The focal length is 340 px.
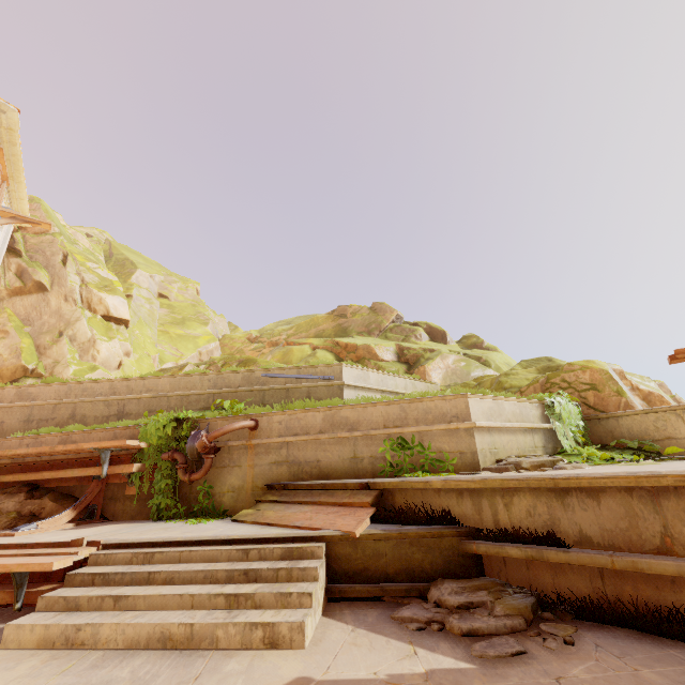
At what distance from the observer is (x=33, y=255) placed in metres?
14.9

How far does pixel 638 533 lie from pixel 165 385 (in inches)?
393

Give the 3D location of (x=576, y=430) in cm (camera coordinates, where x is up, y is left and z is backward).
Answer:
(-194, -513, -752)

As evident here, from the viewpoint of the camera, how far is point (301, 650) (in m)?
2.91

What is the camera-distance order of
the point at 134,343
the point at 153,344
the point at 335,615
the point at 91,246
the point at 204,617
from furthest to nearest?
the point at 91,246 > the point at 153,344 > the point at 134,343 > the point at 335,615 > the point at 204,617

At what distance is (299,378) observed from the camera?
939 centimetres

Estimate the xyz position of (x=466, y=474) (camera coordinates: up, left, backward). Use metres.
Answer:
(-2.18, -2.03, -5.64)

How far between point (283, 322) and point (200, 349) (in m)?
9.96

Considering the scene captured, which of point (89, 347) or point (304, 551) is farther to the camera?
point (89, 347)

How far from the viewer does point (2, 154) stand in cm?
1134

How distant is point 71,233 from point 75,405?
14.0m

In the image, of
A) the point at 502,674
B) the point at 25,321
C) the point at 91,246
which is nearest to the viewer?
the point at 502,674

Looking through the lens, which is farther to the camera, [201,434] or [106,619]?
[201,434]

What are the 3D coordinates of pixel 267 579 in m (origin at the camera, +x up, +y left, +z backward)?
(-2.54, 0.81, -3.67)

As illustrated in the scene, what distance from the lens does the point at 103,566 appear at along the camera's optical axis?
418 cm

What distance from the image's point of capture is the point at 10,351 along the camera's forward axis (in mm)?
12258

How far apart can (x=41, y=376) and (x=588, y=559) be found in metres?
16.0

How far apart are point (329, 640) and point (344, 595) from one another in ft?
2.75

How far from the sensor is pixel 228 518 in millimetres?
6391

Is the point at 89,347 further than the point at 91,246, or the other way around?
the point at 91,246

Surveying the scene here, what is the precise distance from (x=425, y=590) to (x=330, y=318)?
63.6ft

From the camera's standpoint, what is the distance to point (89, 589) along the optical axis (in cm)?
381

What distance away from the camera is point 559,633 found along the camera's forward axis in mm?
2879
